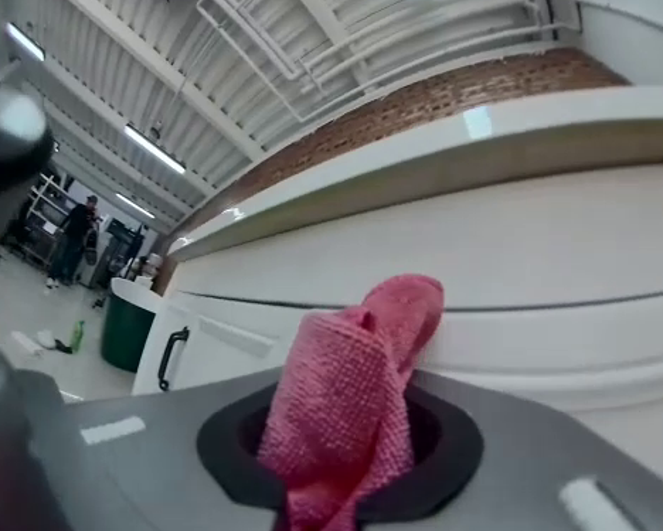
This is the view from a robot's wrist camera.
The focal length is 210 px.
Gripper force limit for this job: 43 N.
Looking at this photo, is the spot at pixel (301, 402) farther from the camera than the spot at pixel (526, 130)? -> No.
Find the distance between the cloth at (353, 408) and the camera. A rough figure will do. -> 6 cm.
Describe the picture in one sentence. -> A pink cloth sticks up from a dark opening in a grey gripper in front of white cabinetry, with a green bin and a person in the background of a large room.
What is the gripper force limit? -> 43 N
does the spot at pixel (163, 383) sit further than 15 cm away from the lens -> Yes.
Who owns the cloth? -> The photo doesn't show who owns it.
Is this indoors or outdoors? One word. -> Indoors
Depth-wise, which is further back, the spot at pixel (404, 240) or the spot at pixel (299, 112)? -> The spot at pixel (299, 112).
